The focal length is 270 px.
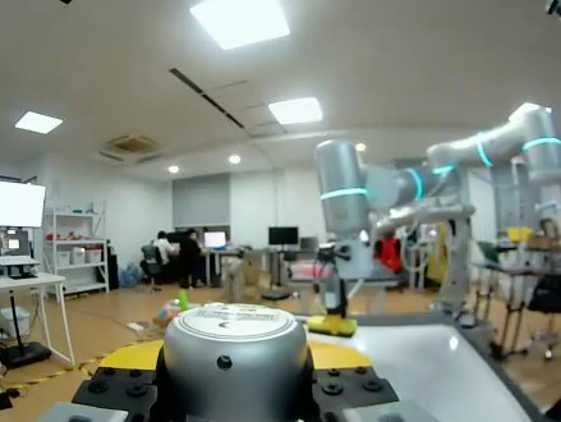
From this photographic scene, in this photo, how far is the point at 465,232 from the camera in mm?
1930

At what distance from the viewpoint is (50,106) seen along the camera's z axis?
2183 millimetres

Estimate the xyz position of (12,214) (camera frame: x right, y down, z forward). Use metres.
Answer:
(-2.023, -0.015, 1.302)

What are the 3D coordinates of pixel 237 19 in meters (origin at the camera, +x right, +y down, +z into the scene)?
(-0.255, -1.397, 1.596)

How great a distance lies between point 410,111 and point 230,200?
3.704 metres

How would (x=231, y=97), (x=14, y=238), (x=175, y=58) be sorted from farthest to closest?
(x=231, y=97)
(x=175, y=58)
(x=14, y=238)

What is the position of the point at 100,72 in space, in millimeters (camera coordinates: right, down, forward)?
(-1671, -1399, 1942)

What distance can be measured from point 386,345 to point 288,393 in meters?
0.604

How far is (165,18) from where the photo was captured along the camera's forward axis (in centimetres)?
153.8

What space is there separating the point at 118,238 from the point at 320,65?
4677 millimetres

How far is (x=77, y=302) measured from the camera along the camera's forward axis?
3.034 m

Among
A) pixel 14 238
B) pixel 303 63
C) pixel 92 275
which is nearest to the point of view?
pixel 14 238

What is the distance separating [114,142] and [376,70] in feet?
12.709

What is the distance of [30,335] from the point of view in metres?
1.626

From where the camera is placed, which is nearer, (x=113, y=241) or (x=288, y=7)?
(x=288, y=7)

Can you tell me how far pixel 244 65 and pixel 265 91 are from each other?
561 mm

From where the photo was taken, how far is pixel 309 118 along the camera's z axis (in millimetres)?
3589

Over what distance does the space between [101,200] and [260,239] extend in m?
3.218

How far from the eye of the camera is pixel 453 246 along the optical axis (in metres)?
1.948

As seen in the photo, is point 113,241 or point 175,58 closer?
point 175,58

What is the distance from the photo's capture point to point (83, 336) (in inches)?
77.33

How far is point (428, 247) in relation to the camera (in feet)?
14.321

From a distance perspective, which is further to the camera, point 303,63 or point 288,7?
point 303,63
